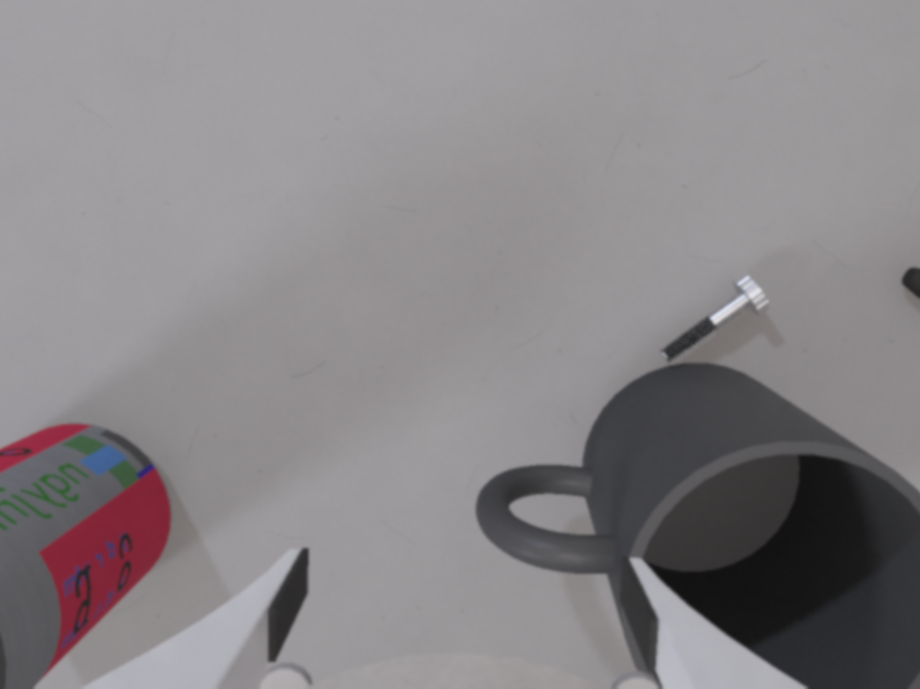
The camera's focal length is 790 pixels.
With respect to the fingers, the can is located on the left.
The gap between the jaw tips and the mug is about 16.4 cm.
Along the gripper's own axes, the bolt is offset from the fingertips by 8.5 cm right, 4.0 cm up and 11.6 cm forward.
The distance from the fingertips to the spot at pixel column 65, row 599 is 13.2 cm.
